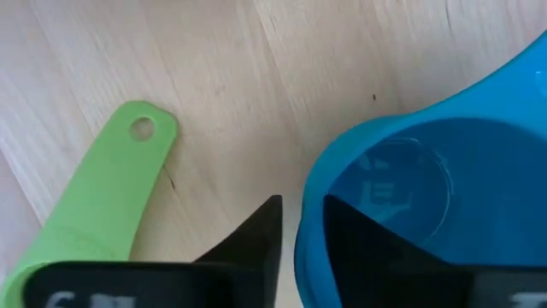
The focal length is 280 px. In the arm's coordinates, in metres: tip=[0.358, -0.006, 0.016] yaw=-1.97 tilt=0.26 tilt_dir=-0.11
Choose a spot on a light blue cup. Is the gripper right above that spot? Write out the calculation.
Light blue cup: pixel (438, 168)
Spot straight below the gripper: (301, 190)
Error right in the image ≈ 0.061 m
Error up in the image ≈ 0.013 m
Image right, in the arm's axes = (cos(yaw), sin(yaw)) = (cos(-1.97), sin(-1.97)) = (-0.389, -0.921)
Image up, in the arm's axes = (-sin(yaw), cos(yaw)) = (0.921, -0.389)
Move = error right × image right + error up × image up = 0.061 × (-0.389, -0.921) + 0.013 × (0.921, -0.389) = (-0.012, -0.061) m
New position = tip + move = (0.358, -0.006) + (-0.012, -0.061) = (0.346, -0.067) m
Length of the move = √((-0.012)² + (-0.061)²) = 0.062 m
Lined up (within 0.02 m)? 0.062 ≥ 0.02, so no
